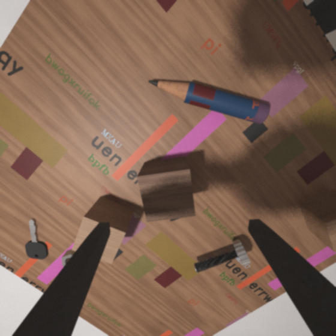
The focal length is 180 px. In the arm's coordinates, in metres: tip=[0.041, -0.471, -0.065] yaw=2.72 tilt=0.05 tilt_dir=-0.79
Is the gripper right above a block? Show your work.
Block: at (321, 217)
Where the gripper would land: (178, 213)
Offset right in the image ~ 0.123 m
Offset up in the image ~ -0.012 m
Image right, in the arm's axes = (cos(yaw), sin(yaw)) = (cos(2.72), sin(2.72)) = (-0.912, 0.409)
Image up, in the arm's axes = (-sin(yaw), cos(yaw)) = (-0.409, -0.912)
Move = offset right * image right + offset up * image up = 0.123 * (-0.912, 0.409) + (-0.012) * (-0.409, -0.912) = (-0.107, 0.061) m
Target = tip + move = (0.041, -0.471) + (-0.107, 0.061) = (-0.066, -0.410) m
Length of the move = sqrt((-0.107)**2 + 0.061**2) = 0.123 m
Lined up (within 0.02 m)? 0.123 >= 0.02, so no
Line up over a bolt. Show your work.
Bolt: at (225, 257)
Where the gripper would land: (178, 213)
Offset right in the image ~ 0.050 m
Offset up in the image ~ -0.067 m
Image right, in the arm's axes = (cos(yaw), sin(yaw)) = (cos(2.72), sin(2.72)) = (-0.912, 0.409)
Image up, in the arm's axes = (-sin(yaw), cos(yaw)) = (-0.409, -0.912)
Move = offset right * image right + offset up * image up = 0.050 * (-0.912, 0.409) + (-0.067) * (-0.409, -0.912) = (-0.018, 0.082) m
Target = tip + move = (0.041, -0.471) + (-0.018, 0.082) = (0.023, -0.389) m
Length of the move = sqrt((-0.018)**2 + 0.082**2) = 0.084 m
Lined up already (within 0.02 m)? 0.084 >= 0.02, so no
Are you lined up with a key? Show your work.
Key: at (35, 245)
Where the gripper would land: (178, 213)
Offset right in the image ~ -0.155 m
Offset up in the image ~ -0.063 m
Image right, in the arm's axes = (cos(yaw), sin(yaw)) = (cos(2.72), sin(2.72)) = (-0.912, 0.409)
Image up, in the arm's axes = (-sin(yaw), cos(yaw)) = (-0.409, -0.912)
Move = offset right * image right + offset up * image up = -0.155 * (-0.912, 0.409) + (-0.063) * (-0.409, -0.912) = (0.167, -0.006) m
Target = tip + move = (0.041, -0.471) + (0.167, -0.006) = (0.208, -0.477) m
Length of the move = sqrt(0.167**2 + (-0.006)**2) = 0.167 m
Lined up (within 0.02 m)? 0.167 >= 0.02, so no
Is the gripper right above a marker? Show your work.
Marker: at (216, 100)
Where the gripper would land: (178, 213)
Offset right in the image ~ 0.029 m
Offset up in the image ~ 0.084 m
Image right, in the arm's axes = (cos(yaw), sin(yaw)) = (cos(2.72), sin(2.72)) = (-0.912, 0.409)
Image up, in the arm's axes = (-sin(yaw), cos(yaw)) = (-0.409, -0.912)
Move = offset right * image right + offset up * image up = 0.029 * (-0.912, 0.409) + 0.084 * (-0.409, -0.912) = (-0.061, -0.065) m
Target = tip + move = (0.041, -0.471) + (-0.061, -0.065) = (-0.020, -0.536) m
Length of the move = sqrt((-0.061)**2 + (-0.065)**2) = 0.089 m
Lined up (within 0.02 m)? 0.089 >= 0.02, so no
